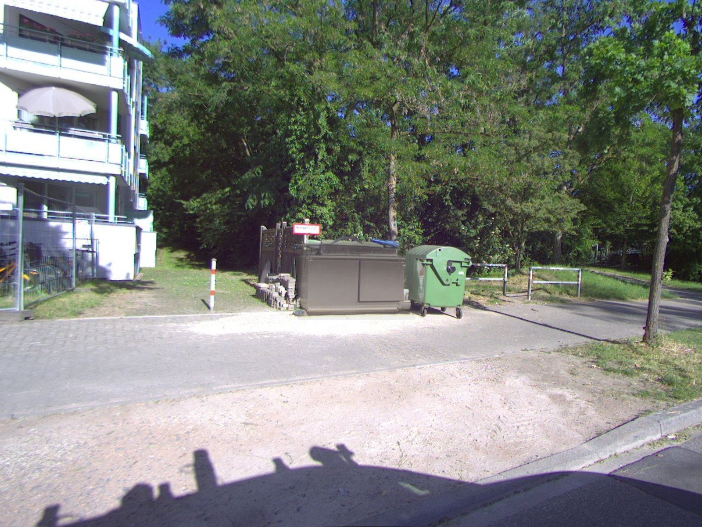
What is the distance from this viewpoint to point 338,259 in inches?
348

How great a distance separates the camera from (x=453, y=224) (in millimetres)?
21006

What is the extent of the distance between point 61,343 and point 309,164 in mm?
8478

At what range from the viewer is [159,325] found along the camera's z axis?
677 centimetres

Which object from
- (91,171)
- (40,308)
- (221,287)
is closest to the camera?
(40,308)

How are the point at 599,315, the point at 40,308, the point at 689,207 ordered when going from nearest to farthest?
the point at 40,308 → the point at 599,315 → the point at 689,207

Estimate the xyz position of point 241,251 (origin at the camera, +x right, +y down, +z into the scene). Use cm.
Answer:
(-572, -62, 2289)

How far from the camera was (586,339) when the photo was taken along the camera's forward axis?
7.26 meters

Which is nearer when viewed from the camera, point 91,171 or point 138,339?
point 138,339

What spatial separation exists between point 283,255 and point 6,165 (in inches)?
403

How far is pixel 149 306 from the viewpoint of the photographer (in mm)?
8299

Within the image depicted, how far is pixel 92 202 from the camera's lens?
1762cm

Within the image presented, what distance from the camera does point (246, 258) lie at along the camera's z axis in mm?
22442

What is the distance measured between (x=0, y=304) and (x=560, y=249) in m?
24.6

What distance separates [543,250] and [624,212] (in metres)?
9.89

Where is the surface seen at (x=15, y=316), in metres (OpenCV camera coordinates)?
(-5.01, 0.76, 6.73)

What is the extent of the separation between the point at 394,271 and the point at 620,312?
238 inches

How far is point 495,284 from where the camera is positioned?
16.1 metres

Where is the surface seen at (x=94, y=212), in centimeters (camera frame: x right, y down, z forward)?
(-851, -162, 1484)

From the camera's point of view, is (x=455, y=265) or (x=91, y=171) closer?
(x=455, y=265)

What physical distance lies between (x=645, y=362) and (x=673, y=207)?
2499cm

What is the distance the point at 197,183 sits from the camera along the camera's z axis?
77.1 ft

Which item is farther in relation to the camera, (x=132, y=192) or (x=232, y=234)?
(x=132, y=192)
